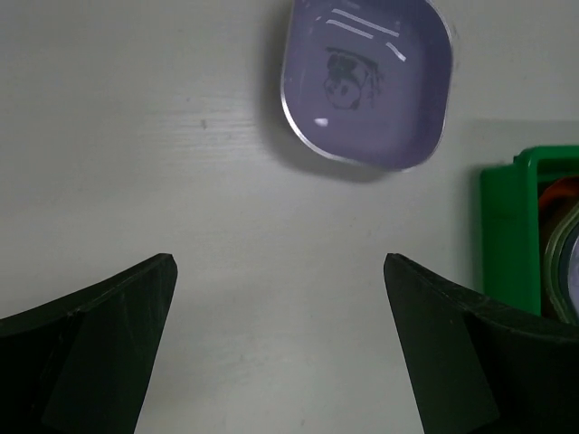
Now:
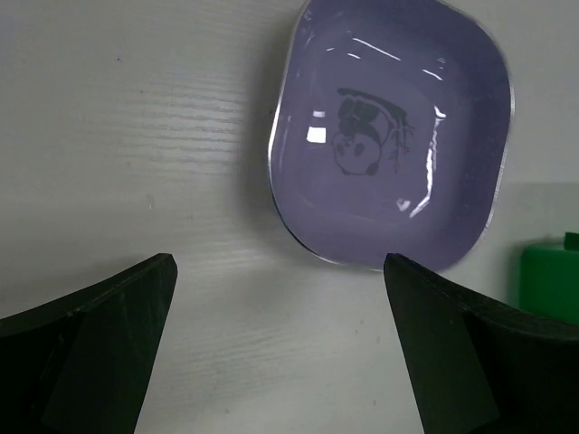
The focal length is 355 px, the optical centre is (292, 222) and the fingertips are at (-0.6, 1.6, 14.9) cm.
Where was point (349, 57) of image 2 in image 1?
[332, 23]
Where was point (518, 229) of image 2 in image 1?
[476, 154]
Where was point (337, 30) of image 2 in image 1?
[322, 3]
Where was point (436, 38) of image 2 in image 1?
[391, 5]
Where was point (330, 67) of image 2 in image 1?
[319, 31]
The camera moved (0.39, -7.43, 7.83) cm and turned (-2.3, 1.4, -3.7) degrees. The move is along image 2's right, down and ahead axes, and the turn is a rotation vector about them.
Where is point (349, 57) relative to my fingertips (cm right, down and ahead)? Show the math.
In image 1: (332, 23)
Lens distortion: small
With the camera's turn undone = (332, 23) rotated by (2.3, -1.4, 3.7) degrees = (338, 7)
Disparity in y = 7 - 57 = -50 px
Pixels from centre = 7 - 222 = -215 px
Depth = (focal length * move down - pixels from centre * move ahead) / disparity = (355 * (-7.43) - (-215) * 7.83) / (-50) = (-2637.65 - (-1683.45)) / (-50) = -954.2 / (-50) = 19.1 cm
Right of the camera = (x - centre x) * depth / focal length = (349 - 292) * 19.1 / 355 = 3.1 cm
Down from the camera = (y - centre y) * depth / focal length = (57 - 222) * 19.1 / 355 = -8.9 cm
From the fingertips = (right, down, depth) - fingertips = (3.1, -8.9, 19.1) - (-0.6, 1.6, 14.9) = (3.7, -10.5, 4.2) cm
Between the fingers? no
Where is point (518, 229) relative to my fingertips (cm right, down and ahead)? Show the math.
In image 1: (476, 154)
Lens distortion: small
With the camera's turn undone = (476, 154) rotated by (2.3, -1.4, 3.7) degrees = (471, 152)
Disparity in y = 152 - 229 = -77 px
Pixels from centre = 152 - 222 = -70 px
Depth = (focal length * move down - pixels from centre * move ahead) / disparity = (355 * (-7.43) - (-70) * 7.83) / (-77) = (-2637.65 - (-548.1)) / (-77) = -2089.55 / (-77) = 27.1 cm
Right of the camera: about 17.5 cm
Down from the camera: about 0.5 cm
From the fingertips = (right, down, depth) - fingertips = (17.5, 0.5, 27.1) - (-0.6, 1.6, 14.9) = (18.1, -1.1, 12.2) cm
Between the fingers? no
